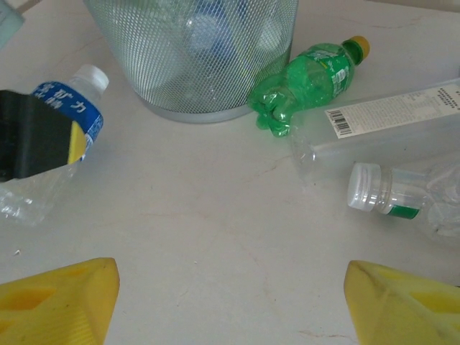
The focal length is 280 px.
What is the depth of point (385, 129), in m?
0.24
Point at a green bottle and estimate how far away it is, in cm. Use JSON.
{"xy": [320, 73], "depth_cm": 28.0}
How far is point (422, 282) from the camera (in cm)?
7.5
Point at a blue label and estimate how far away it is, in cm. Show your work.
Pixel: (60, 96)
Edge pixels: (47, 82), (97, 135)
Span in pixels = sqrt((97 - 47)^2 + (135 - 82)^2) = 73 px
Physical span: about 6.2 cm
Distance = focal length * physical span / span in pixels = 280 * 6.2 / 73 = 23.8 cm
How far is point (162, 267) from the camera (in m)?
0.25
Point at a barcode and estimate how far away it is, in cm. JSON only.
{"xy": [336, 115], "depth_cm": 24.6}
